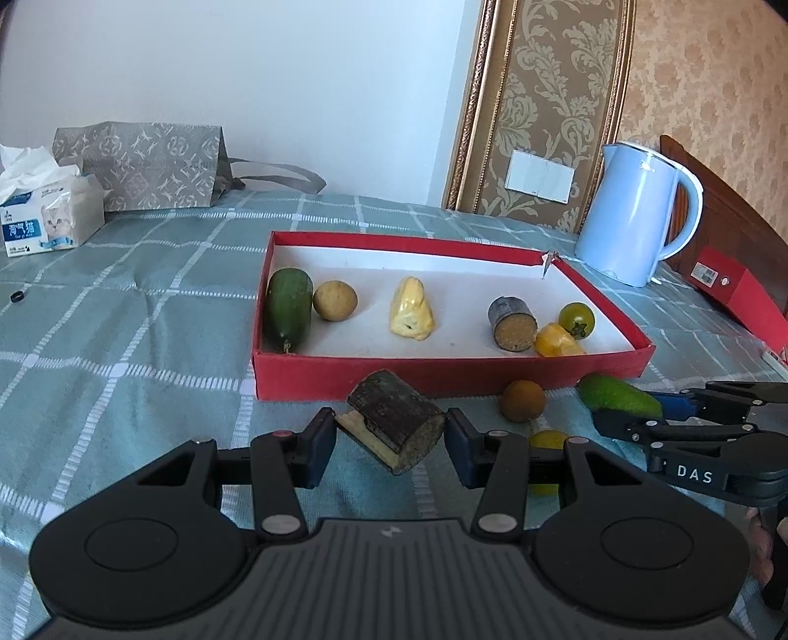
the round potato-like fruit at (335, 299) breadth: 0.030 meters
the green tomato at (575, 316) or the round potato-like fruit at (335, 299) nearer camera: The round potato-like fruit
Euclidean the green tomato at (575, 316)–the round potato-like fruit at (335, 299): 0.208 meters
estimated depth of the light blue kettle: 0.498 meters
